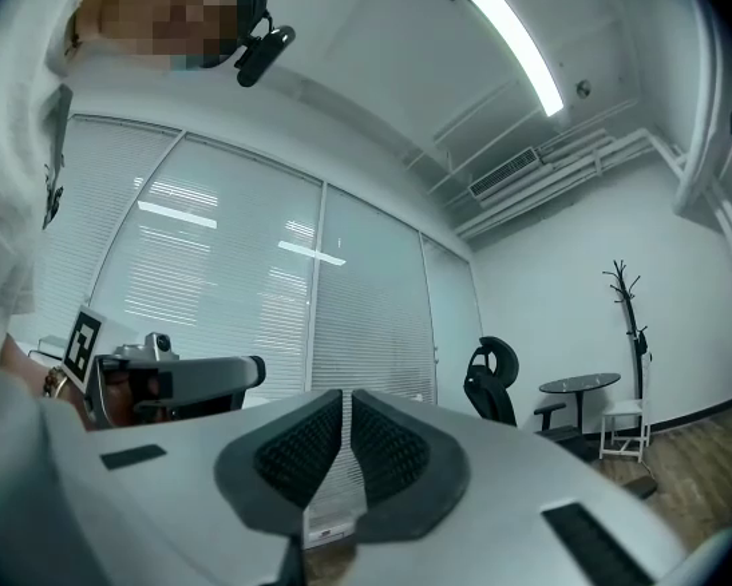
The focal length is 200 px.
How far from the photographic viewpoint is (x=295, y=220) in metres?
1.201

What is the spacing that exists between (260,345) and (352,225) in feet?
3.541

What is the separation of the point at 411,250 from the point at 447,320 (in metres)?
0.766

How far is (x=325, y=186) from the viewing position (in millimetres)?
1424

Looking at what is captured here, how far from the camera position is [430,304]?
1.814m

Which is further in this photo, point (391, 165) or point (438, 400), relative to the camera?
point (391, 165)

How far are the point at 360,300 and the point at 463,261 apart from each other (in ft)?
6.351

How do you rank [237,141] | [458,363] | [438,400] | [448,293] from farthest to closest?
[448,293], [458,363], [438,400], [237,141]

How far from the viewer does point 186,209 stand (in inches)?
31.20

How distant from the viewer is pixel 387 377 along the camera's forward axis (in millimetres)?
1287

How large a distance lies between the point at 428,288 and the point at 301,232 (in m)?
1.247

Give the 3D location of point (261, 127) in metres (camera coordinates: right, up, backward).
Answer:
(-0.810, 1.326, -1.210)

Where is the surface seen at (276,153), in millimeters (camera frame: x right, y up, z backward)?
(-655, 1049, -1238)

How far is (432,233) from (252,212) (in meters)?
1.887

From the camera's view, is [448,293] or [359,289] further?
[448,293]

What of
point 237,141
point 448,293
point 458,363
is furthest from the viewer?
point 448,293

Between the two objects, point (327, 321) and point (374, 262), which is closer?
point (327, 321)

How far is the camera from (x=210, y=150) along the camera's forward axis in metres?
0.938

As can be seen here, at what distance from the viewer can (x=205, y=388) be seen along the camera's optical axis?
108 mm

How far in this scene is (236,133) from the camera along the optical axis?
3.483 feet

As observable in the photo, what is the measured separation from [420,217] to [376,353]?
1629 mm

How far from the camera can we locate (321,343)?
108.1 cm

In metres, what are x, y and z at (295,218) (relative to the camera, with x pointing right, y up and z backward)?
(-0.452, 0.480, -1.203)
